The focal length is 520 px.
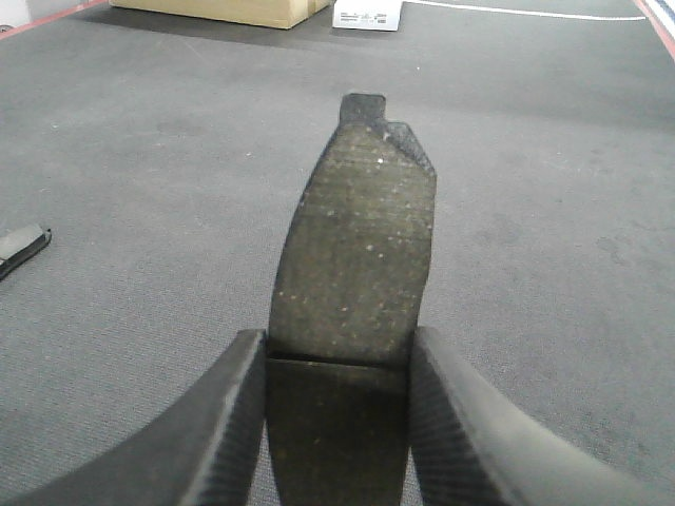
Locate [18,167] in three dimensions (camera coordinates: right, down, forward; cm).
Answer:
(-37.8, -8.3, 62.7)

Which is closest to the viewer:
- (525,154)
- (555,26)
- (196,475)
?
(196,475)

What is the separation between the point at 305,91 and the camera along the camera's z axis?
84.1cm

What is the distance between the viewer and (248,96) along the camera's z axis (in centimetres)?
81.9

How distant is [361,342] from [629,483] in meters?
0.059

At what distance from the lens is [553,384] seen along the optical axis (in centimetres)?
39.0

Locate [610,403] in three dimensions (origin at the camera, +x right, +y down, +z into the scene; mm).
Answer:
(197, 120, 378)

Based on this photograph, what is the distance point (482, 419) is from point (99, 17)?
1.314 metres

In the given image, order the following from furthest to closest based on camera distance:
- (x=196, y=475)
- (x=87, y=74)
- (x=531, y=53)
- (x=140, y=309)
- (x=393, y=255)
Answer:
1. (x=531, y=53)
2. (x=87, y=74)
3. (x=140, y=309)
4. (x=393, y=255)
5. (x=196, y=475)

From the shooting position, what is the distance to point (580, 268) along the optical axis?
49.8 centimetres

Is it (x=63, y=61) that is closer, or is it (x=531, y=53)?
(x=63, y=61)

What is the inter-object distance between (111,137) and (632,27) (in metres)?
1.134

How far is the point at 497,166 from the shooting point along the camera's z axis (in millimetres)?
654

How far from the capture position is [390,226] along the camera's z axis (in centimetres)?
11.3

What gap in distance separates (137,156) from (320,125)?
24.7cm

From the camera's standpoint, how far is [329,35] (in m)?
1.092

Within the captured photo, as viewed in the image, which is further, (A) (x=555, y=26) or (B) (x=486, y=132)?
(A) (x=555, y=26)

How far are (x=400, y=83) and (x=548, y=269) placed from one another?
488mm

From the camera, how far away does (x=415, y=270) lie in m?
0.114

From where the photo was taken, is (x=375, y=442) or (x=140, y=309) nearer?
(x=375, y=442)

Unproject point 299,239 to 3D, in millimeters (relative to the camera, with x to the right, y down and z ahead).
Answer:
(-8, 1, 114)

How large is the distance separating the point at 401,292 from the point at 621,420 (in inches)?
13.18

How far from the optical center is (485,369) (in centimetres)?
39.9
